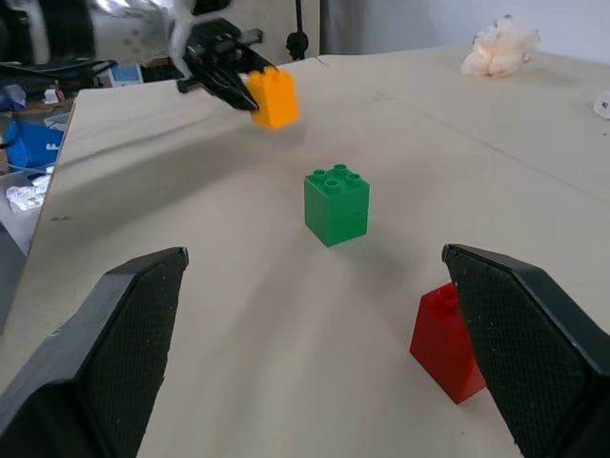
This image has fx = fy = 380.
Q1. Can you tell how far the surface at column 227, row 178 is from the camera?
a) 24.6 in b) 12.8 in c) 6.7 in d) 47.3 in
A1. b

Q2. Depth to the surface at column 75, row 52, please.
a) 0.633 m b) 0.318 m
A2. b

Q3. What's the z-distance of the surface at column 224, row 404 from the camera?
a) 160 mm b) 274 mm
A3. a

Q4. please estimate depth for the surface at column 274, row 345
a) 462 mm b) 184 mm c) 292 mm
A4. b

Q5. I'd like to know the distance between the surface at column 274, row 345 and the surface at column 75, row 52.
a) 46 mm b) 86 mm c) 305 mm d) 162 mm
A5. c

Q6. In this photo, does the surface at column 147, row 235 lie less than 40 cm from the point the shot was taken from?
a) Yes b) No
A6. a

